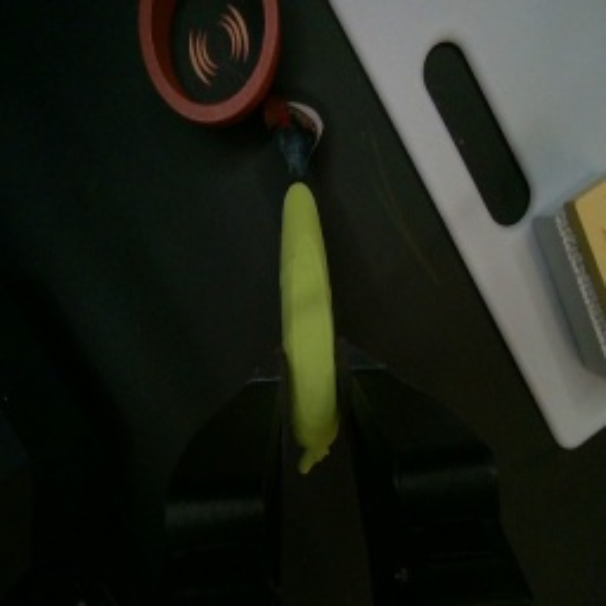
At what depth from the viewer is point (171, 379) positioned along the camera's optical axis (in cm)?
22.3

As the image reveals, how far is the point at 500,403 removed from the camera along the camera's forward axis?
20.4 centimetres

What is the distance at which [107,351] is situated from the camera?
0.226 m

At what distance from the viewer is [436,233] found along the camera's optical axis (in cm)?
20.0

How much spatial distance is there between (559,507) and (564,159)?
0.466 ft

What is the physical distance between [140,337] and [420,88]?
7.47 inches

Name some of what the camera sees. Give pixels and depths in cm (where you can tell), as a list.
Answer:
- spoon [304,308]
- cutting board [510,143]: 19.1 cm

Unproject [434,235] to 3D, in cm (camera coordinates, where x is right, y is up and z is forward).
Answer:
(7.0, 2.9, 20.0)

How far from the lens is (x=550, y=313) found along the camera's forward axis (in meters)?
0.196

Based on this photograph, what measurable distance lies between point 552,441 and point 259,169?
7.77 inches

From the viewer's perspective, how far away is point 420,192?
7.81 inches

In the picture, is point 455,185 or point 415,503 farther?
point 455,185

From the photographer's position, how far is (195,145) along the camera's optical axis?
8.17 inches

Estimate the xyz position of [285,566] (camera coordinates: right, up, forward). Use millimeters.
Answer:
(-11, -119, 224)

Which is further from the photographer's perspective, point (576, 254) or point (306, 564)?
point (306, 564)

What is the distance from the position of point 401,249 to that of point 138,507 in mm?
201

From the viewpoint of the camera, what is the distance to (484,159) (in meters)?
0.195
